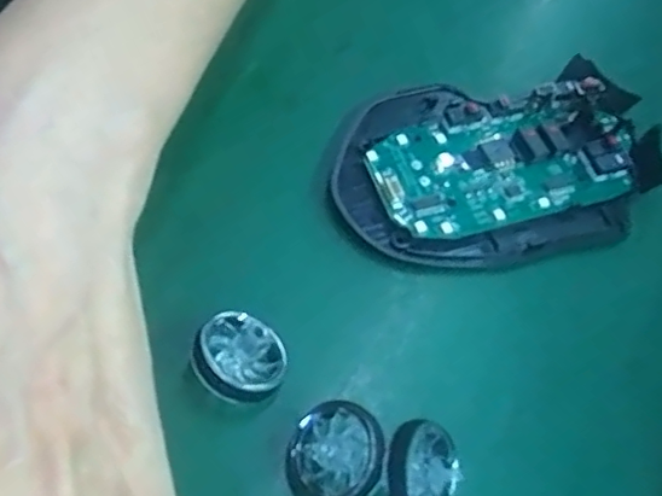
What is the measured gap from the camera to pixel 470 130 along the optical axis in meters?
0.235

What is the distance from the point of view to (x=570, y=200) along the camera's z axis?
0.750ft

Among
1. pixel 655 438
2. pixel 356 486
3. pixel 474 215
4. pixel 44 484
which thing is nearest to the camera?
pixel 44 484

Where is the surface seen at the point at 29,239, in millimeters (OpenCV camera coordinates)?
(-60, -2, 134)

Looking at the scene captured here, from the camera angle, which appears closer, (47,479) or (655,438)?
(47,479)

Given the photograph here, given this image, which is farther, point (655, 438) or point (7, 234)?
point (655, 438)

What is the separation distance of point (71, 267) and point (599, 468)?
46.7cm

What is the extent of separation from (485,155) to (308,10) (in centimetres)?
29.2

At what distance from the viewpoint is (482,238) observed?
221 millimetres

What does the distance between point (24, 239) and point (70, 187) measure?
0.048 feet

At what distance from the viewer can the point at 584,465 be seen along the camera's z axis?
0.505 metres

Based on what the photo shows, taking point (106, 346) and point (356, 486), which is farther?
point (356, 486)

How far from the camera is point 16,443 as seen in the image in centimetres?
12.3

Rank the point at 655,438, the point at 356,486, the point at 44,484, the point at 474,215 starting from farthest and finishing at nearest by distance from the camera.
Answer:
the point at 655,438 > the point at 474,215 > the point at 356,486 > the point at 44,484

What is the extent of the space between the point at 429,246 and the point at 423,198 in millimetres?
16

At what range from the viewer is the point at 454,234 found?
0.218m

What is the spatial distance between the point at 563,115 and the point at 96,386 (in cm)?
18.8

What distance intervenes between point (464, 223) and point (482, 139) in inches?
1.35

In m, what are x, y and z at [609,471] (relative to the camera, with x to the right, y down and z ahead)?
(0.203, 0.162, 0.497)

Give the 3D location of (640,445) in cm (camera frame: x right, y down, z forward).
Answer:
(21.9, 14.0, 48.2)

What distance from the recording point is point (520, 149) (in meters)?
0.232

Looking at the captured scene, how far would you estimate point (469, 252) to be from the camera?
0.725 ft

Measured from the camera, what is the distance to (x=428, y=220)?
0.216m
